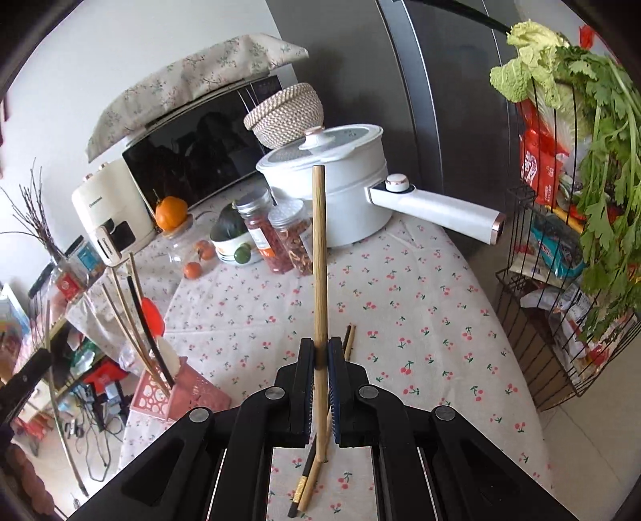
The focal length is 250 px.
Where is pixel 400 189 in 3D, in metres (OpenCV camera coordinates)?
(0.109, -0.130, 0.319)

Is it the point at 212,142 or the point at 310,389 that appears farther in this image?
the point at 212,142

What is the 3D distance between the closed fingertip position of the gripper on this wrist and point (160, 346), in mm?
171

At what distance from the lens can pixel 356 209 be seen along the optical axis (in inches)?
14.92

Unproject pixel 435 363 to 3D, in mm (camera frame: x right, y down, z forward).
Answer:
(126, 91, 246)

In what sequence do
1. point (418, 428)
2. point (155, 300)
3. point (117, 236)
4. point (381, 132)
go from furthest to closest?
1. point (155, 300)
2. point (117, 236)
3. point (381, 132)
4. point (418, 428)

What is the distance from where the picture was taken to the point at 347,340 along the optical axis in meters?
0.305

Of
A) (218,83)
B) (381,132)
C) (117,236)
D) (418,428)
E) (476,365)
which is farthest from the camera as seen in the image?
(117,236)

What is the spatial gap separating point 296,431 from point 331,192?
339 millimetres

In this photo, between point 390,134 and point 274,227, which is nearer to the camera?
point 274,227

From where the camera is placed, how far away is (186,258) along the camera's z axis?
1.659 feet

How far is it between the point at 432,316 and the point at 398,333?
0.050 m

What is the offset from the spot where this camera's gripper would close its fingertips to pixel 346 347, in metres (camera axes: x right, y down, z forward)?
(0.028, 0.044, 0.168)

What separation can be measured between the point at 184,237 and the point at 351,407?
53.1 cm

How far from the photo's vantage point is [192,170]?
1.688 ft

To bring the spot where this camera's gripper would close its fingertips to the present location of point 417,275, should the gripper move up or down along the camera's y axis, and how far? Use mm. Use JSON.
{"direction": "up", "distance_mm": 47}

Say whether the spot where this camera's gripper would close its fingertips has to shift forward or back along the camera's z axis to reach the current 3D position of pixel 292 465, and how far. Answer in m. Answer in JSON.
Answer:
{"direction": "forward", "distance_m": 0.077}

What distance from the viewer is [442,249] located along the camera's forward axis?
1.195ft

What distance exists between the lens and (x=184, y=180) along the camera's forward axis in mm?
517

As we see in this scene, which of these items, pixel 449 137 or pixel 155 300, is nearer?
pixel 449 137

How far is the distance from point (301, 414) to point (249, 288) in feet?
1.274

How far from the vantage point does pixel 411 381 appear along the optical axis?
24.1cm

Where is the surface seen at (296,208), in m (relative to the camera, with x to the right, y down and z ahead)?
(-0.038, -0.108, 0.348)

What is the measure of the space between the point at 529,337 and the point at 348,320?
35.4cm

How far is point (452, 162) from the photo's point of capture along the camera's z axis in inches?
18.20

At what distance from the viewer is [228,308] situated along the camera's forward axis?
0.415 metres

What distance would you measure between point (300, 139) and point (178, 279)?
0.531 meters
